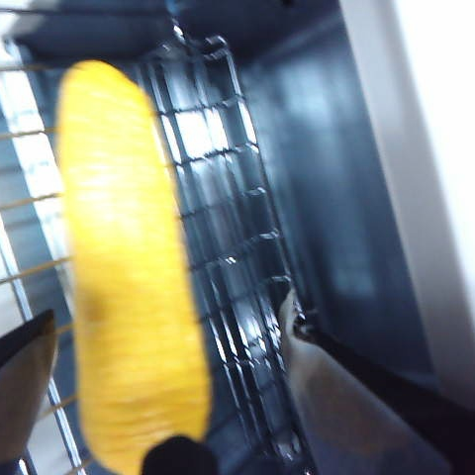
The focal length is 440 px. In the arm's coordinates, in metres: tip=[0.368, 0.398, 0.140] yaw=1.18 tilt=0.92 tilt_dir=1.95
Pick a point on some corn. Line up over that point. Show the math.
Corn: pixel (129, 327)
Going straight down, the gripper lands at: (171, 322)
Error right in the picture ≈ 0.000 m
Error up in the picture ≈ -0.002 m
Picture right, in the arm's axes = (cos(yaw), sin(yaw)) = (cos(1.18), sin(1.18)) = (0.381, 0.925)
Picture up, in the arm's axes = (-sin(yaw), cos(yaw)) = (-0.925, 0.381)
Move = error right * picture right + error up * picture up = 0.000 * (0.381, 0.925) + (-0.002) * (-0.925, 0.381) = (0.002, -0.001) m
Target = tip + move = (0.368, 0.398) + (0.002, -0.001) = (0.370, 0.397) m
Distance to move = sqrt(0.002^2 + (-0.001)^2) = 0.002 m
Lined up before the move (within 0.02 m)? 0.002 < 0.02, so yes
